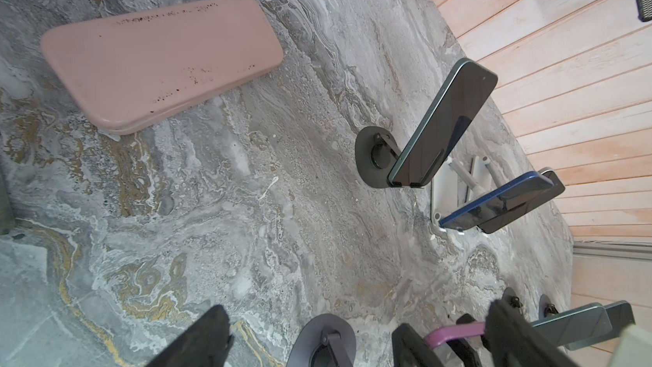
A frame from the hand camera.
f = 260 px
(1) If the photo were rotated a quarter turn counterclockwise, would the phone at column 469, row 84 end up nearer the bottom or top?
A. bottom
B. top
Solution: B
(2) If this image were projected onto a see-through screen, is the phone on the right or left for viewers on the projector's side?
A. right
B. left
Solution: A
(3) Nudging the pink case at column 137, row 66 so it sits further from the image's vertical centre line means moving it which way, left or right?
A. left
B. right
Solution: A
